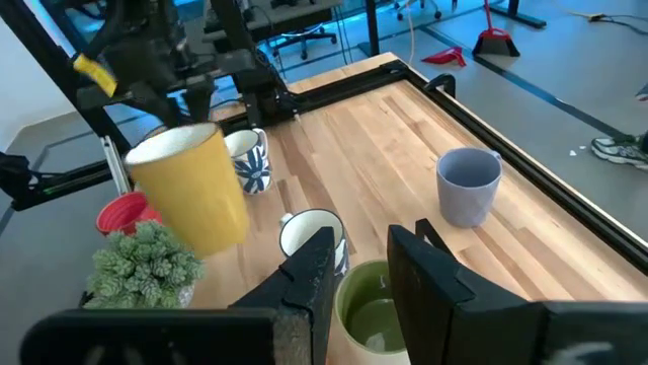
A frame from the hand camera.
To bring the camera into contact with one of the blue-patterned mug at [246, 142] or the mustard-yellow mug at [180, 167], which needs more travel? The blue-patterned mug
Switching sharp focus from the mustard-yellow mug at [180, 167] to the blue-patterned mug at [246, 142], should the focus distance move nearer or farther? Farther
